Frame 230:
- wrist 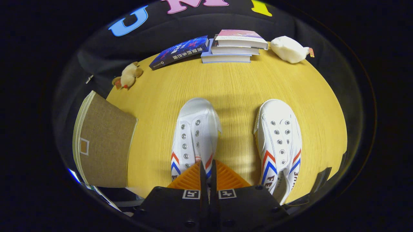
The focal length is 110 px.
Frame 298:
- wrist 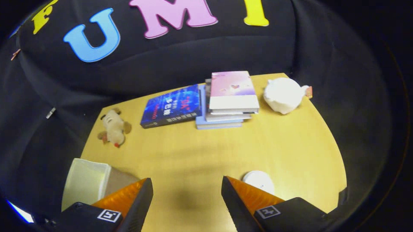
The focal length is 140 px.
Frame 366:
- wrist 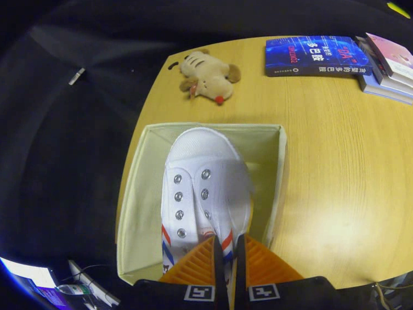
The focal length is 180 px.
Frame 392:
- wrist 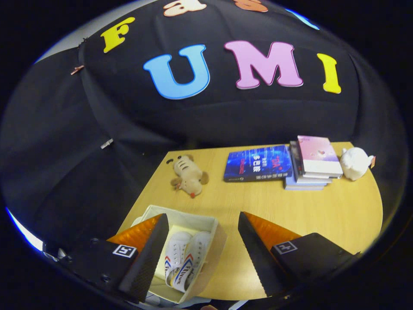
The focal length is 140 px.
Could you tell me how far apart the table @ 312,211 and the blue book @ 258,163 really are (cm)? 30.1
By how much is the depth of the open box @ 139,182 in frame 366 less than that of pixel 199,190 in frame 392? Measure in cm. 27.6
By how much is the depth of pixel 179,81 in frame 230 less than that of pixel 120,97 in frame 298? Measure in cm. 47.7
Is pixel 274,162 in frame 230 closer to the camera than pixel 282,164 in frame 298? yes
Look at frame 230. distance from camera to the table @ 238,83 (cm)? 24.8
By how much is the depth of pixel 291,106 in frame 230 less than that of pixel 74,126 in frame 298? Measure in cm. 52.4
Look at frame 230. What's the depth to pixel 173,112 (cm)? 25.0
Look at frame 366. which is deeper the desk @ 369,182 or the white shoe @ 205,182 desk
